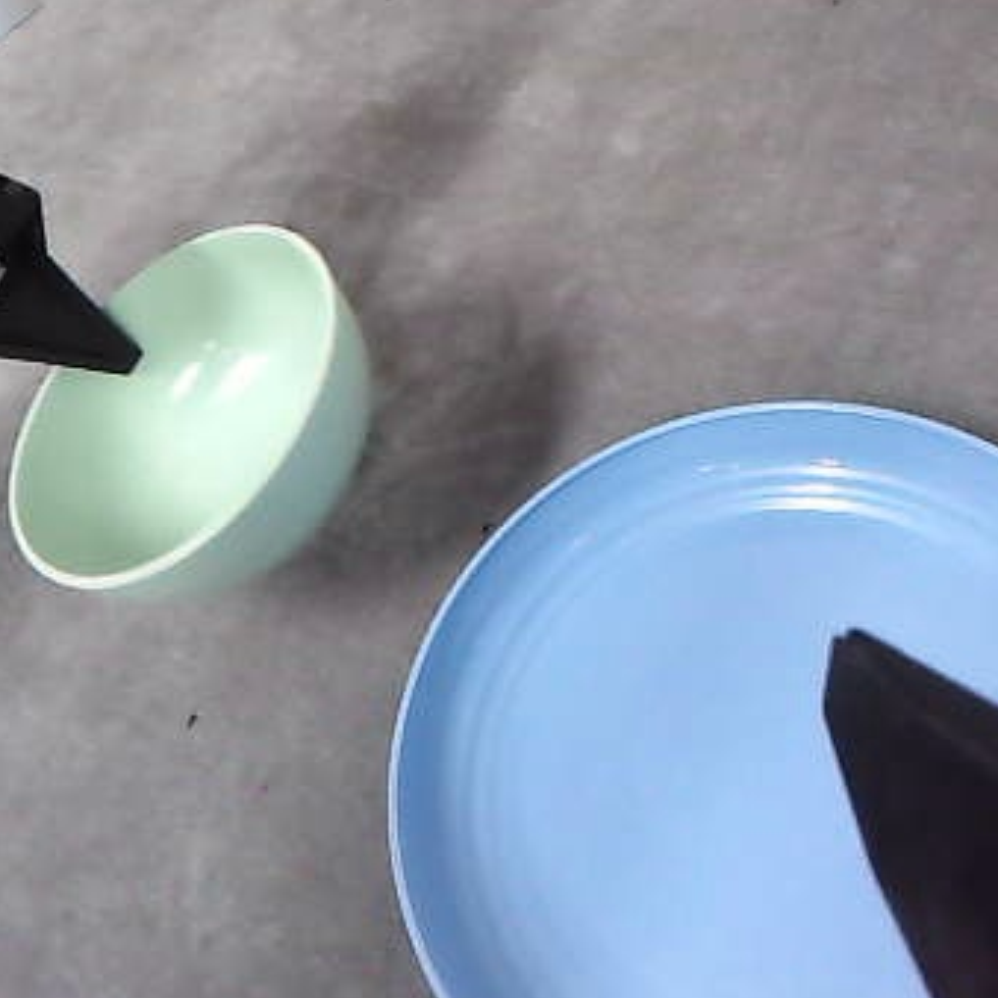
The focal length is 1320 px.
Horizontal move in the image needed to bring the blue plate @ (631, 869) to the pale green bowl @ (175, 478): left.
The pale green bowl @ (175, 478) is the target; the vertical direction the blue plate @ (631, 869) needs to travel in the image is up.
